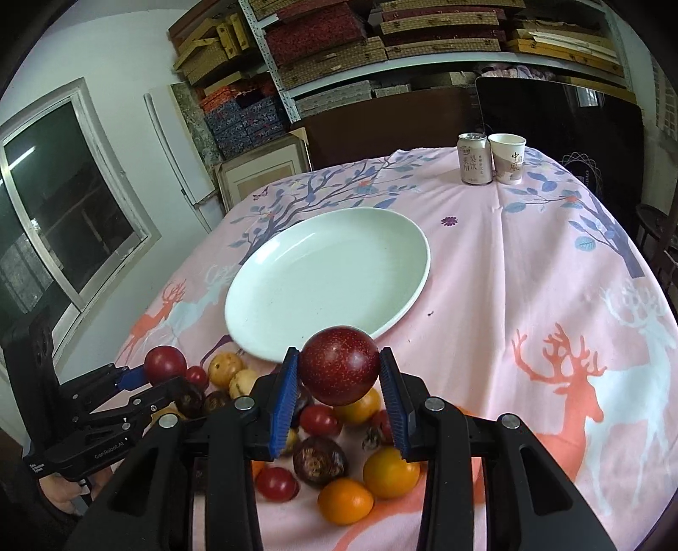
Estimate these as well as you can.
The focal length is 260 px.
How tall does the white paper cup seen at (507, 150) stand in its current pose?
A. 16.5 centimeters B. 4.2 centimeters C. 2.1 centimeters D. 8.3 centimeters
D
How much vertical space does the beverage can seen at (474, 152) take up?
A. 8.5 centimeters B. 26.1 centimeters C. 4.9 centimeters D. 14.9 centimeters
A
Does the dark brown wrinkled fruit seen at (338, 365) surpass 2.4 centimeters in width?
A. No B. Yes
B
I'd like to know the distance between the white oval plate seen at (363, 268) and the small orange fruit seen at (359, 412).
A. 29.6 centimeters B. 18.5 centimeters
B
